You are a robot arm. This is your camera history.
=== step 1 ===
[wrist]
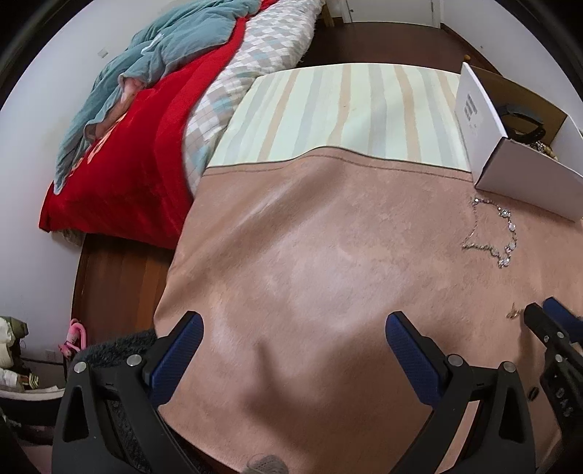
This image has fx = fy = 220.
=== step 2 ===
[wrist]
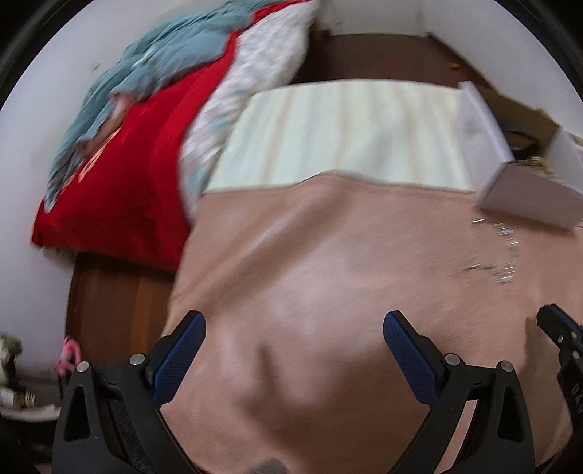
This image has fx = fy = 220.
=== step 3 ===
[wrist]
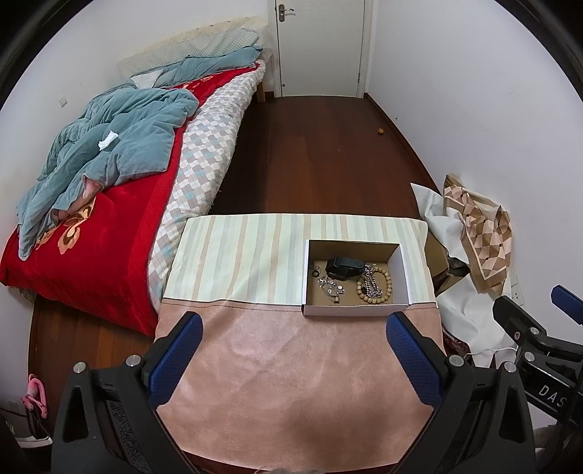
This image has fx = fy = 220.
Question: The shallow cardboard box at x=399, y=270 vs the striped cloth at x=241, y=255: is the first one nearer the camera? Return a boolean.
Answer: true

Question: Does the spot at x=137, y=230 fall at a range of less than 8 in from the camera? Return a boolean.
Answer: false

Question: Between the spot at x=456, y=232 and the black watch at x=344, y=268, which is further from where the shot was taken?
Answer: the spot at x=456, y=232

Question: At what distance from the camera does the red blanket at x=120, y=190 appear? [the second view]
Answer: 10.7 in

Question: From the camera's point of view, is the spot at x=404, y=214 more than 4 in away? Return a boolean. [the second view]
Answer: true

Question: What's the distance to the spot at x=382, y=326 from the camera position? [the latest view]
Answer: 14.7 in

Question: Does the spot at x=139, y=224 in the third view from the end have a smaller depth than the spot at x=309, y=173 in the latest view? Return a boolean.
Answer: true

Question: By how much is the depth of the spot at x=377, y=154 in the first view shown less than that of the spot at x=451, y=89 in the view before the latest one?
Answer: 1.3 in

